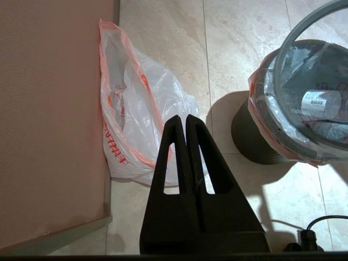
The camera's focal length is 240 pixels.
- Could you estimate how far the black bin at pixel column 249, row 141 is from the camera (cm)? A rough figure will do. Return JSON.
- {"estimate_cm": 63}
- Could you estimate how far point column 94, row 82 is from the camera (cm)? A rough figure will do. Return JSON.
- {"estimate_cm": 48}
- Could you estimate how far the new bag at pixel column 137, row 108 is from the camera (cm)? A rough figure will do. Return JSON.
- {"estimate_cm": 57}
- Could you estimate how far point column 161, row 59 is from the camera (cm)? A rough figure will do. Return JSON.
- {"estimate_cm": 82}
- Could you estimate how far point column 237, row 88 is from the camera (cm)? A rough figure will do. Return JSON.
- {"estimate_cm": 80}
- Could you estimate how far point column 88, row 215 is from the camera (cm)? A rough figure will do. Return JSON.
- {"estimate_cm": 44}
